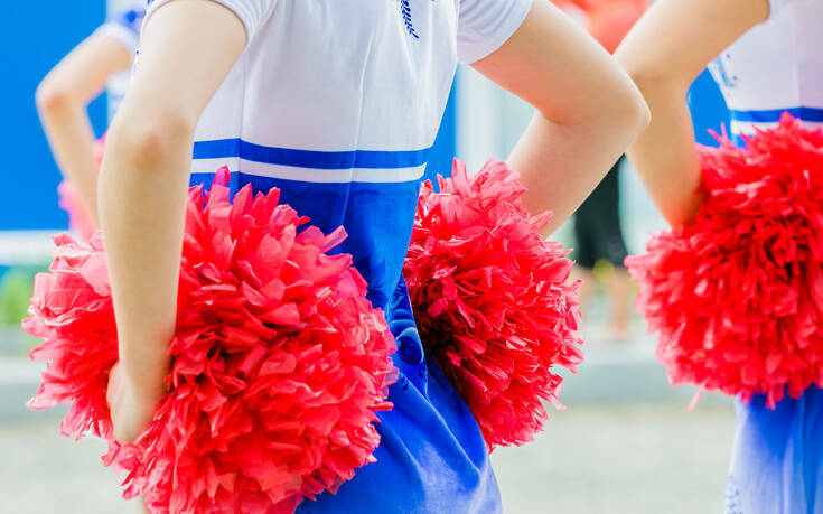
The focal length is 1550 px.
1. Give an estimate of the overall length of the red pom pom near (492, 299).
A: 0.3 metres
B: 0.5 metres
A: 0.3 metres
